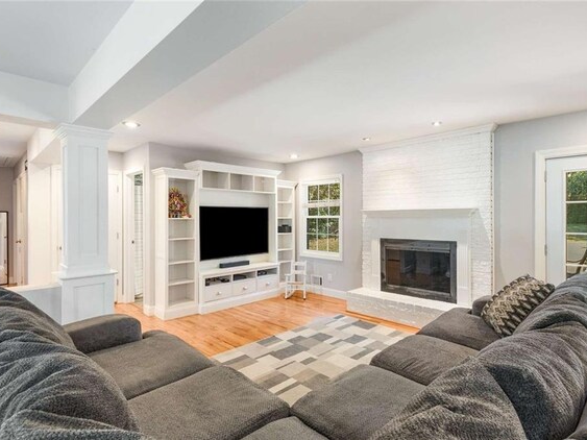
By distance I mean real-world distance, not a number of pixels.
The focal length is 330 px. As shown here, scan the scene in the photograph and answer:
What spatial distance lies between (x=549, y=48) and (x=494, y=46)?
1.22 ft

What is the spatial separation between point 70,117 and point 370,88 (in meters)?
2.57

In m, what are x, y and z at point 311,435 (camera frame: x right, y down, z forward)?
(0.07, 0.88, 1.34)

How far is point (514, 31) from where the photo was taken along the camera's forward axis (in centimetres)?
189

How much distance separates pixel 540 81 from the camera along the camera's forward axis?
259 centimetres

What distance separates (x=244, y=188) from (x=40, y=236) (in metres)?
3.03

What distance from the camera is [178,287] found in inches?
194

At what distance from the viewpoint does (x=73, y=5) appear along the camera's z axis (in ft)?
5.80

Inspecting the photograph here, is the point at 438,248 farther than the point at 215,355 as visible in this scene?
Yes

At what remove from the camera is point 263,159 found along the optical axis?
5902mm

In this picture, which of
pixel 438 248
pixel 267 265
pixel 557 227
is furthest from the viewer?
pixel 267 265

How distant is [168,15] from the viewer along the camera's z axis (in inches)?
56.4

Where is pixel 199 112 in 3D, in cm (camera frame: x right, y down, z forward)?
(-94, -109, 334)

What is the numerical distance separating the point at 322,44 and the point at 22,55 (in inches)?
83.0

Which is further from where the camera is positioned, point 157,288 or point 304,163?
point 304,163

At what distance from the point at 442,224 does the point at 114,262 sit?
4.88 m

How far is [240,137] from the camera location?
4370 mm

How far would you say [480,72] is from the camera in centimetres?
242

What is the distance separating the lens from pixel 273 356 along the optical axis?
126 inches

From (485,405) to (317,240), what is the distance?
17.2 ft

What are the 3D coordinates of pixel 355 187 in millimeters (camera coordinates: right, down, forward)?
(1003, -534, 5317)

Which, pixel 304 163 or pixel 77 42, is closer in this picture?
pixel 77 42

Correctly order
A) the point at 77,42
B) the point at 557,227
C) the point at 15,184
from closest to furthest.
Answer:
1. the point at 77,42
2. the point at 557,227
3. the point at 15,184
